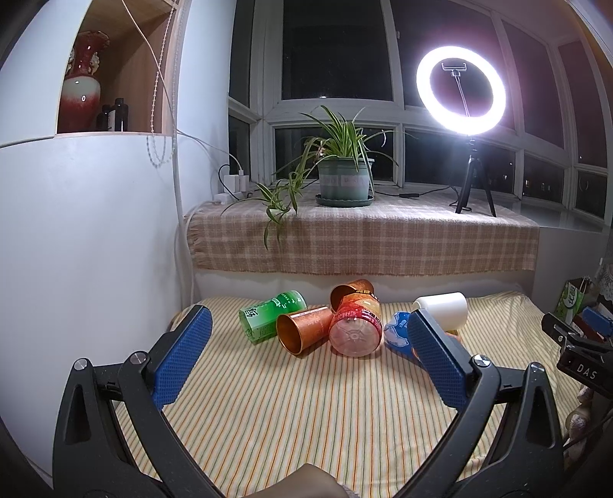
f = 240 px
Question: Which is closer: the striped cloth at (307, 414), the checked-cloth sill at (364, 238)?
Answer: striped cloth

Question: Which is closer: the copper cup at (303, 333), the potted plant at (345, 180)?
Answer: copper cup

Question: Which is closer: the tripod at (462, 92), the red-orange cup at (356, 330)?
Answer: red-orange cup

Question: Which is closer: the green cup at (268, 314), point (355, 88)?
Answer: green cup at (268, 314)

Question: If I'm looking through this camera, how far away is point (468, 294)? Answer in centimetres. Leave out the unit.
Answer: 49.1

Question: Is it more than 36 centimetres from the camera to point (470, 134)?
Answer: Yes

